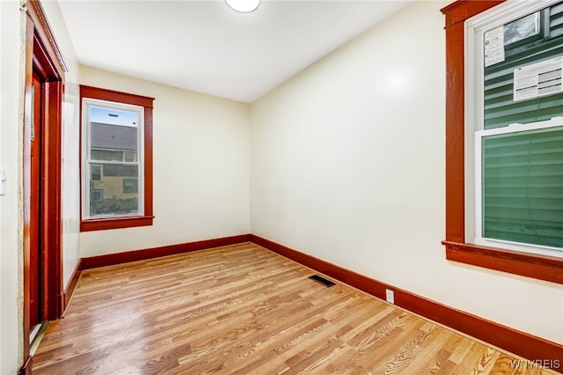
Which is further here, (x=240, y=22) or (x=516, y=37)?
(x=240, y=22)

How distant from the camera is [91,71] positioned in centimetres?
306

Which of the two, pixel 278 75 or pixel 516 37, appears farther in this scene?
pixel 278 75

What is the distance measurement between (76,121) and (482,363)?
170 inches

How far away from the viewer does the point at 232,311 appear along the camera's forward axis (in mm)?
2096

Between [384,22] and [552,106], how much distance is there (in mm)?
1476

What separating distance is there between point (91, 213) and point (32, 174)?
155 centimetres

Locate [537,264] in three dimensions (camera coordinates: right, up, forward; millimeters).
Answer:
(1577, -473, 1435)

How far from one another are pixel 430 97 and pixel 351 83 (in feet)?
2.84

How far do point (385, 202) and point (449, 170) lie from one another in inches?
23.2

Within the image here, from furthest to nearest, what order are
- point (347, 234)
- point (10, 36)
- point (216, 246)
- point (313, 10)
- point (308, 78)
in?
point (216, 246)
point (308, 78)
point (347, 234)
point (313, 10)
point (10, 36)

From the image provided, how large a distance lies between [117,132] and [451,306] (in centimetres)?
434

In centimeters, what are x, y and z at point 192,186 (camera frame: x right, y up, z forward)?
(-147, 2, 385)

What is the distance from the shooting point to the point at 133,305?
2191 mm

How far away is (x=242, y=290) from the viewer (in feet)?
8.13

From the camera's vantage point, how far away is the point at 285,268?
3.08 m

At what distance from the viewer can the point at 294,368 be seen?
1.44 m

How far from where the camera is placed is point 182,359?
1.52m

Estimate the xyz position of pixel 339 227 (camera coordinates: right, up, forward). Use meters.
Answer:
(0.66, -0.46, 2.69)

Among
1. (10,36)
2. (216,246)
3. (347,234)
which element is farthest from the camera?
(216,246)

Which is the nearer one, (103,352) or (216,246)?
(103,352)

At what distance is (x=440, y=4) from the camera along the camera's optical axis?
1840 millimetres

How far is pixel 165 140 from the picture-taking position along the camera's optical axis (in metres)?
3.60
